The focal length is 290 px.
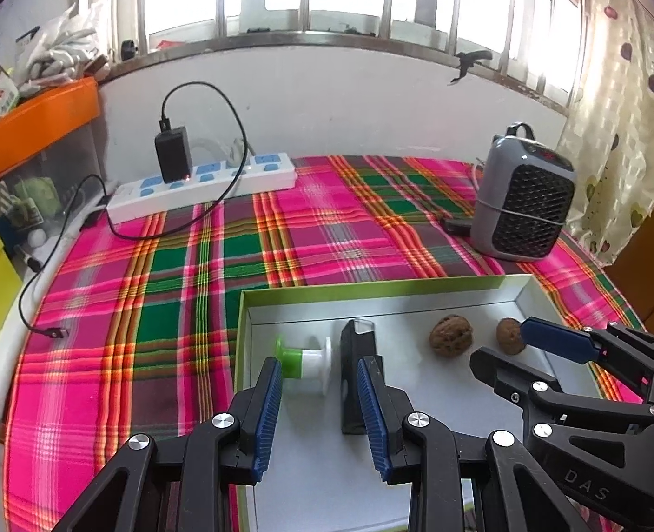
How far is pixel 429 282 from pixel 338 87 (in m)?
0.40

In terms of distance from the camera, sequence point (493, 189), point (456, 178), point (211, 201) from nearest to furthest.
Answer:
point (493, 189) < point (211, 201) < point (456, 178)

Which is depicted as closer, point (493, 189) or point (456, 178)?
point (493, 189)

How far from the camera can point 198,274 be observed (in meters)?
0.23

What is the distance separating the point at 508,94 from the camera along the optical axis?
0.45m

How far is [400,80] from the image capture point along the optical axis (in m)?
0.43

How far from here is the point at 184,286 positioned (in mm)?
222

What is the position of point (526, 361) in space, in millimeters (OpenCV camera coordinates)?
(161, 72, 179)

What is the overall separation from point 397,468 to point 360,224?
0.26 metres

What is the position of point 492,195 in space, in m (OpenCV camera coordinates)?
(0.157, -0.070, 0.235)

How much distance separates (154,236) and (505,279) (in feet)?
1.13

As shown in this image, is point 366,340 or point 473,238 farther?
point 473,238

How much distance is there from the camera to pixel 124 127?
376 mm

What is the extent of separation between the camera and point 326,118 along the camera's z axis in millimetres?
460

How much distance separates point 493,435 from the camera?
0.06m

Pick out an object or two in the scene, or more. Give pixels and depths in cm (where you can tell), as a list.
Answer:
- shallow box [380, 292]: 19.3 cm
- green-and-white spool [306, 362]: 15.3 cm
- black block [357, 376]
- plaid counter [320, 237]: 28.0 cm

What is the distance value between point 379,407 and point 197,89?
509 mm

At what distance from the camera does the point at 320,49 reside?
0.38 metres
